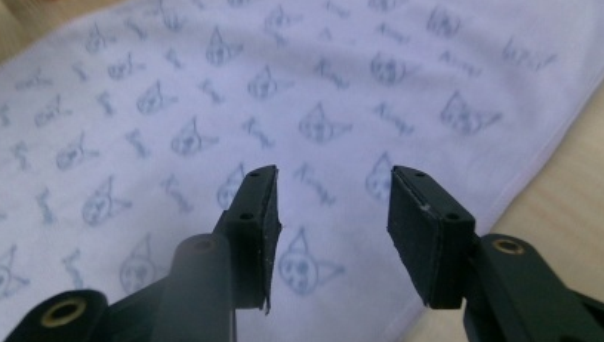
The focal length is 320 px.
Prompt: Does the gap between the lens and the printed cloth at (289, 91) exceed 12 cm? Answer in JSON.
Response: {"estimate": true}

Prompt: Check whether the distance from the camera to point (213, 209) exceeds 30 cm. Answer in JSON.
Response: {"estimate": false}

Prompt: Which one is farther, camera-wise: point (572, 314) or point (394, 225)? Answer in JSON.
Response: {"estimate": "point (394, 225)"}

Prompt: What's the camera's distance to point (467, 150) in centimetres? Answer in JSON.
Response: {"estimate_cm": 16.9}

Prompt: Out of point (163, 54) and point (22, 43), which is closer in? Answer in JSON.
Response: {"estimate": "point (163, 54)"}

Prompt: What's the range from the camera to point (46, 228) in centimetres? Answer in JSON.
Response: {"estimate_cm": 18.6}

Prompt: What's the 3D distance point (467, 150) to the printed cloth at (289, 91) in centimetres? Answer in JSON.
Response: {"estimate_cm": 11.4}

